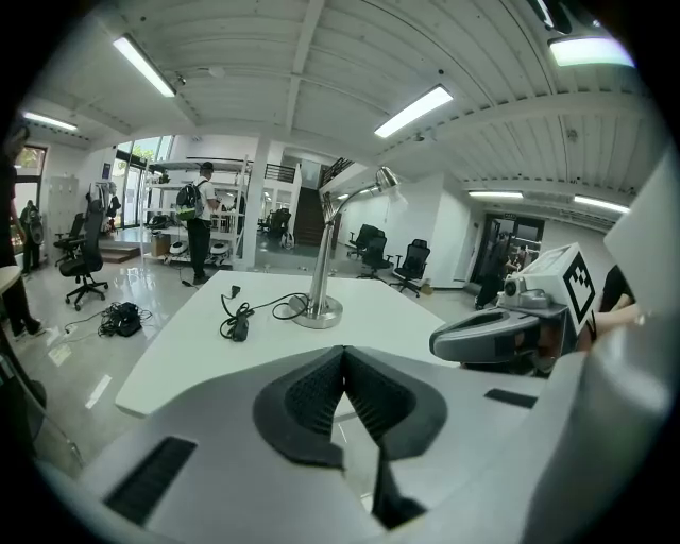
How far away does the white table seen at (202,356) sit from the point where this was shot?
approximately 8.1 inches
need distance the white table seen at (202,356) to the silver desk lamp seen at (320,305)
approximately 11.2 inches
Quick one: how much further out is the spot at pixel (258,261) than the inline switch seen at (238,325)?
approximately 118.5 inches
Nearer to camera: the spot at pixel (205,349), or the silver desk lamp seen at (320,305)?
the spot at pixel (205,349)
